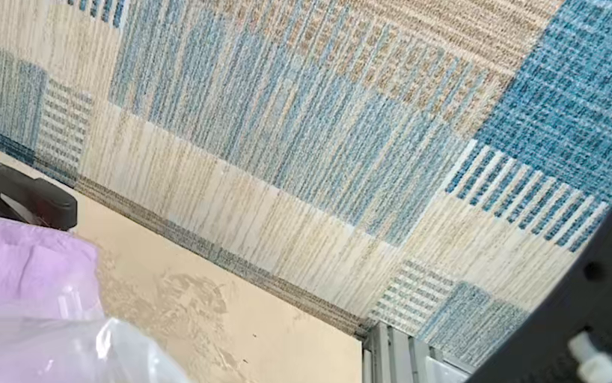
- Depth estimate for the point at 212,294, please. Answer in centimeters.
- 55.6 cm.
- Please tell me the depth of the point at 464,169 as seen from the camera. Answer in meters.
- 0.592 m.
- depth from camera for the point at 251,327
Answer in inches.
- 21.4 in.
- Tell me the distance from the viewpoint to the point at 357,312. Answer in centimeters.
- 67.3 cm.
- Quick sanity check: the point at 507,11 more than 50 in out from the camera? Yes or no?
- No.
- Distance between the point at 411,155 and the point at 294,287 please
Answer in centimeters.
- 21.6 cm.
